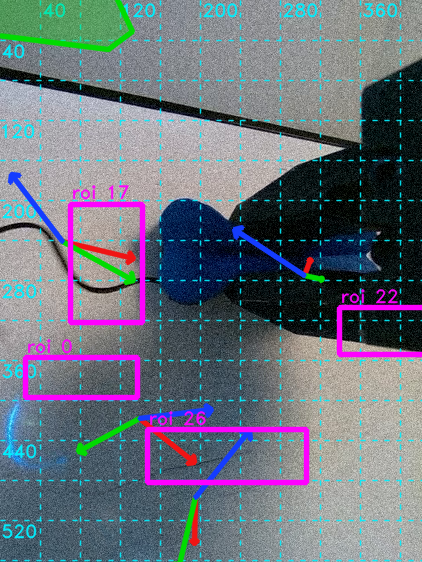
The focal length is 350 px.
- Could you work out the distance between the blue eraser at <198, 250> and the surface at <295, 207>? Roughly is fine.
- Approx. 3 centimetres
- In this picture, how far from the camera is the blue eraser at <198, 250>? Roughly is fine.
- Approx. 11 centimetres
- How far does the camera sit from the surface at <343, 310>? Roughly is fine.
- Approx. 7 centimetres
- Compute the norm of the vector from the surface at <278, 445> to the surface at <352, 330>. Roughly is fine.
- Approx. 6 centimetres
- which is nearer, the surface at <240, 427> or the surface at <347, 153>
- The surface at <347, 153>
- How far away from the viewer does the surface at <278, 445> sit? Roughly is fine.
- Approx. 11 centimetres
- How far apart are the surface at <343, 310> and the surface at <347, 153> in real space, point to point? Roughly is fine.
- Approx. 3 centimetres
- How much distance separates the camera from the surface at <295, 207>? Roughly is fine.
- Approx. 8 centimetres
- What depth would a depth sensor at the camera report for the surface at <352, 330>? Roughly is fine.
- Approx. 7 centimetres
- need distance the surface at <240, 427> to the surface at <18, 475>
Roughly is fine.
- Approx. 6 centimetres
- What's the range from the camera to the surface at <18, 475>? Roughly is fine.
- Approx. 9 centimetres
